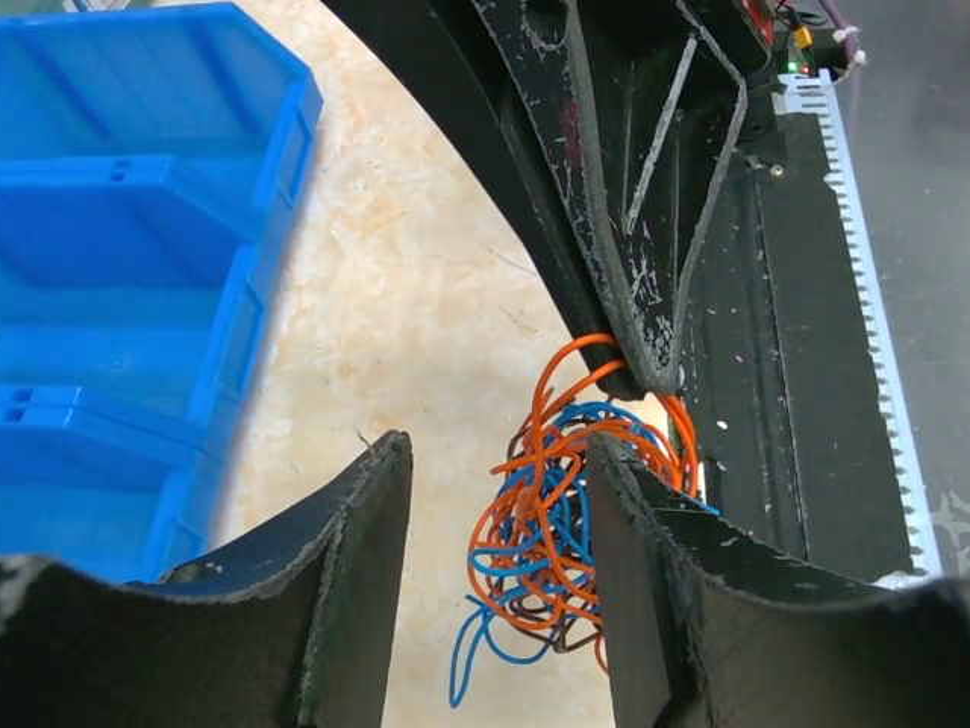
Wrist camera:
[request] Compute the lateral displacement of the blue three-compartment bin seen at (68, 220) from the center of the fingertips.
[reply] left 10.9 inches
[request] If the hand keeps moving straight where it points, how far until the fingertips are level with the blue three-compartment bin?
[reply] 10.1 inches
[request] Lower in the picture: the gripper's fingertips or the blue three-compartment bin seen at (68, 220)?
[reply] the gripper's fingertips
